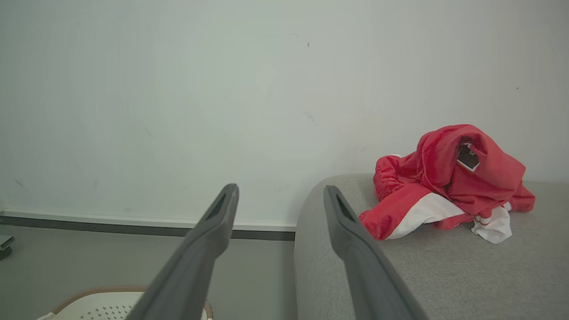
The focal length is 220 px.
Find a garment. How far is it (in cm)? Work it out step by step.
Pixel: (437, 190)
Edge pixels: (446, 229), (449, 126)
Apparent size = √((449 − 446)² + (229 − 126)²) = 103 px
Actual size ≈ 13.7 cm
Depth = focal length × actual size / apparent size = 220 × 13.7 / 103 = 29.3 cm
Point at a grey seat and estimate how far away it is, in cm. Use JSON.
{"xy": [474, 279], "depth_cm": 23.5}
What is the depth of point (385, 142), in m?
0.597
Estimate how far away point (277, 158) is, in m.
0.620
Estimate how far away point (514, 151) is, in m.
0.602
